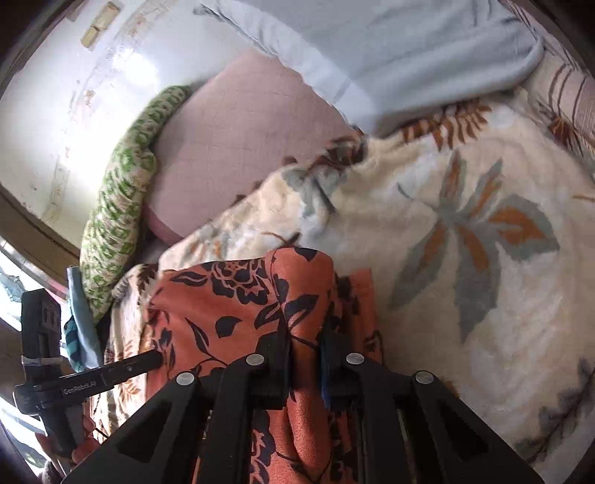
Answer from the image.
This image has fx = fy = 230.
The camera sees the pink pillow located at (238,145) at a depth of 0.34 m.
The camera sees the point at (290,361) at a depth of 0.09 m.
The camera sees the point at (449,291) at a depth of 0.14 m.
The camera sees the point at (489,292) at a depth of 0.12 m.
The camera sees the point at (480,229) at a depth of 0.14 m.
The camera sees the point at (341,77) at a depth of 0.16 m.
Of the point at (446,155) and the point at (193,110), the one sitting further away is the point at (193,110).
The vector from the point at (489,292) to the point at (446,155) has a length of 0.13 m.
